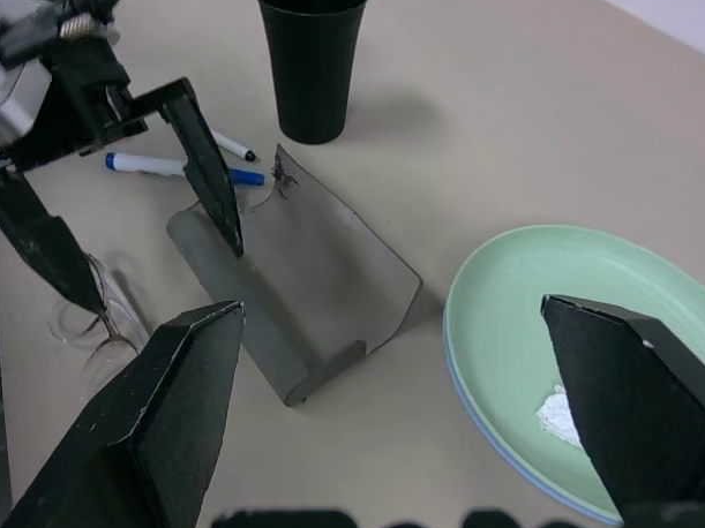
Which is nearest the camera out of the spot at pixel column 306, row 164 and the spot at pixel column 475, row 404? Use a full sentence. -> Between the spot at pixel column 306, row 164 and the spot at pixel column 475, row 404, the one closer to the camera is the spot at pixel column 475, row 404.
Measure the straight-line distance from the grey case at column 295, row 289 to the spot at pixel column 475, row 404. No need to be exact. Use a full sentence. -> The distance separating the grey case at column 295, row 289 and the spot at pixel column 475, row 404 is roughly 13cm.
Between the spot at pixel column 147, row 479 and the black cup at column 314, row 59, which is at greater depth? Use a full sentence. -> For the spot at pixel column 147, row 479 versus the black cup at column 314, row 59, the deeper object is the black cup at column 314, row 59.
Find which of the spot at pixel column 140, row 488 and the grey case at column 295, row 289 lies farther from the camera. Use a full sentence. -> Of the pair the spot at pixel column 140, row 488 and the grey case at column 295, row 289, the one farther out is the grey case at column 295, row 289.
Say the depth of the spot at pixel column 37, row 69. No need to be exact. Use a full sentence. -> The scene depth at the spot at pixel column 37, row 69 is 13cm.
